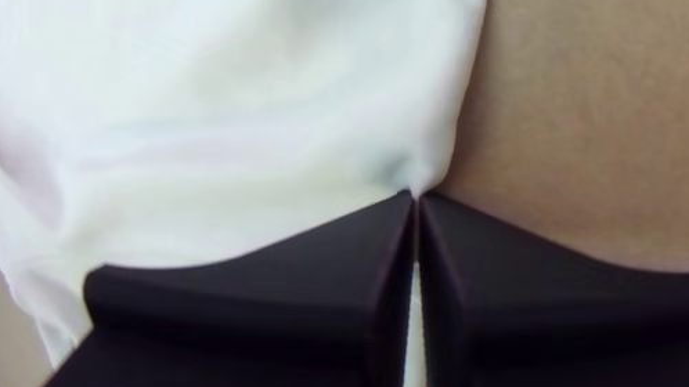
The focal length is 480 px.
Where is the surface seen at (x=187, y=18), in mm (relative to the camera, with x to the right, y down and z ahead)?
(-52, -53, 141)

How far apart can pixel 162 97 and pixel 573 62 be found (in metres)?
0.126

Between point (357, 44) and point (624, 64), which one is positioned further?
point (357, 44)

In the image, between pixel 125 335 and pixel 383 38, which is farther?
pixel 383 38

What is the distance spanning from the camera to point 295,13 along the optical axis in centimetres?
11.7

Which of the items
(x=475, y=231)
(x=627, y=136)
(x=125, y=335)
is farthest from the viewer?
(x=627, y=136)

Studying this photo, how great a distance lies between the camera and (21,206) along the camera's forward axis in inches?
7.83

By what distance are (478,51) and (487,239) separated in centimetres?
5.5

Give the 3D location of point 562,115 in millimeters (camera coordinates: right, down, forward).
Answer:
(49, -16, 99)

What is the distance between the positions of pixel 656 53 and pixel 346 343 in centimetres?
9.3

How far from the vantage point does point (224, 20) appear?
0.130 metres

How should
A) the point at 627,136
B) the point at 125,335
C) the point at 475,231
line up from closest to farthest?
the point at 125,335 < the point at 475,231 < the point at 627,136

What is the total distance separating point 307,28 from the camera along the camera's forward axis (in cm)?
11.7

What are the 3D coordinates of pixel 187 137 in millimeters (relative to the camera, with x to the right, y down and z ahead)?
(-49, -15, 141)

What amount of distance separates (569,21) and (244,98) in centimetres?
8.8

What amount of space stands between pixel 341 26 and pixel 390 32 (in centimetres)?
1.4

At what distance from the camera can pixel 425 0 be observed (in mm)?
103

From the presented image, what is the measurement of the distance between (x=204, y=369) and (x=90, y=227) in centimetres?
15.9

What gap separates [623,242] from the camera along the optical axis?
0.099 meters

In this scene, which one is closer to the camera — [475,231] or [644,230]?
[475,231]

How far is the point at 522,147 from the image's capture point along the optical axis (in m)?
0.105

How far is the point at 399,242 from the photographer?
0.239 ft

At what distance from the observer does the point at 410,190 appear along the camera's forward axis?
112mm
